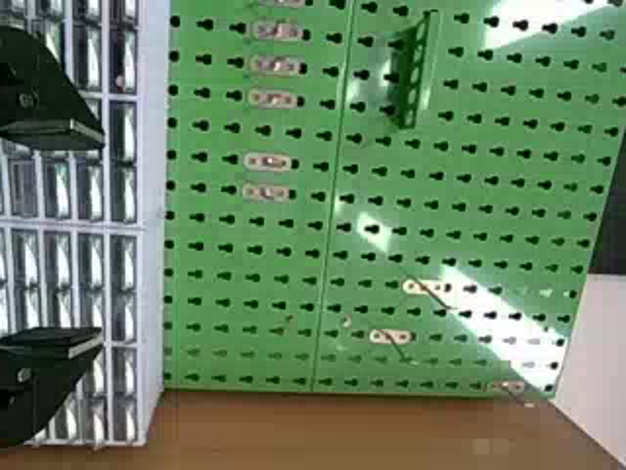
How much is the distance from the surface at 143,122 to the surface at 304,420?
61.7 cm
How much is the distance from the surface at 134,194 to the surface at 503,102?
66.2 cm
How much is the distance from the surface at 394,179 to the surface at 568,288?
44.5 cm
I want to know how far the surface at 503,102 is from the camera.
79.3 cm
